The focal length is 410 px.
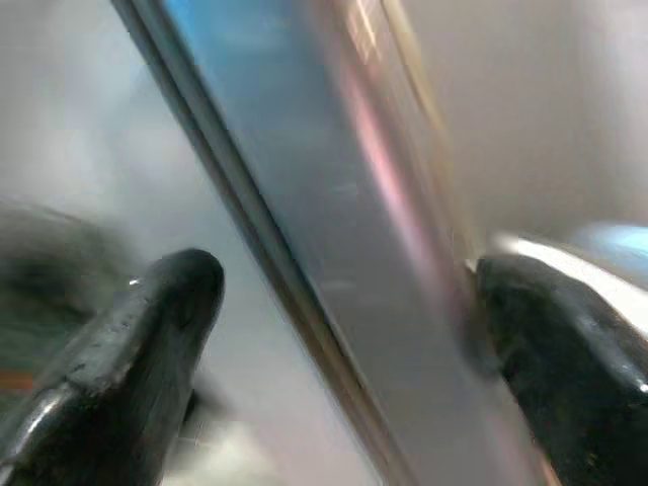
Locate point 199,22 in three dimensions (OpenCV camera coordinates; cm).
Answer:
(-2.7, -4.8, 8.9)

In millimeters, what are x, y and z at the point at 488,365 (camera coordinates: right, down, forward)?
(38, 29, 92)

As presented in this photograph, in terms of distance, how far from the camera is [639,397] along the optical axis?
0.060 metres

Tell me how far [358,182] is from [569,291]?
1.81 inches

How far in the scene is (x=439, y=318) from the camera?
9.4 cm

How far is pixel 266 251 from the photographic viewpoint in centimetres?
10.7

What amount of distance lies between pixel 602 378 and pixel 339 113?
6.8cm

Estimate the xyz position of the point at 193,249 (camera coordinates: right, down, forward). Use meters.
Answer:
(-0.028, 0.003, 0.087)

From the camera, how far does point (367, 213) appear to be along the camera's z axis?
0.303 feet

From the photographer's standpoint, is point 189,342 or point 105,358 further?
point 189,342

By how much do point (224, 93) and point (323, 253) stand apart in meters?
0.045

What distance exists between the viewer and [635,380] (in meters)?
0.061

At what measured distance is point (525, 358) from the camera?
79mm

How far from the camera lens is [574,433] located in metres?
0.068

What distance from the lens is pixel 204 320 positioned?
3.27 inches

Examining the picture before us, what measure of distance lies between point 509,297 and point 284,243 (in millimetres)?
55

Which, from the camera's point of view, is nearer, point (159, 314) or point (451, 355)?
point (159, 314)

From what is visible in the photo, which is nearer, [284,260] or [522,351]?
[522,351]

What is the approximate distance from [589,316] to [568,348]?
1.3 cm

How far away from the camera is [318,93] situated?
0.085 m
